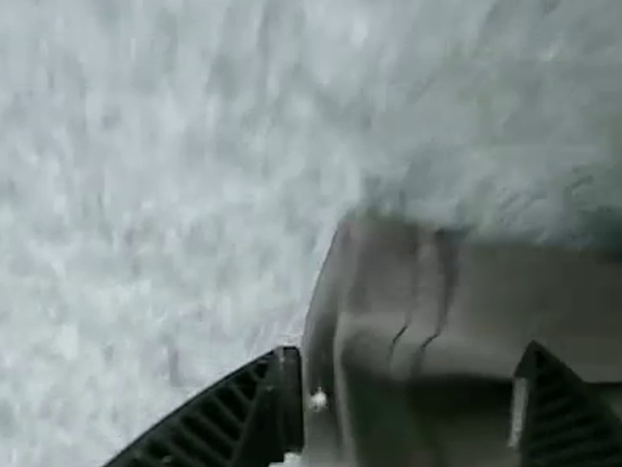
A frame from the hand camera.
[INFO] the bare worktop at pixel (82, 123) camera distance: 0.15 m
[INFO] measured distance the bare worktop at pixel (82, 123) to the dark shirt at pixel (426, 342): 0.09 m
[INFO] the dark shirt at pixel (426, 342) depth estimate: 0.15 m
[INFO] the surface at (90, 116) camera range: 0.15 m
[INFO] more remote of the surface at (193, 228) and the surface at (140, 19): the surface at (193, 228)
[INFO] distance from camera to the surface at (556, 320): 0.15 m
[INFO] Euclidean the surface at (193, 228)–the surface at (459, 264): 0.06 m
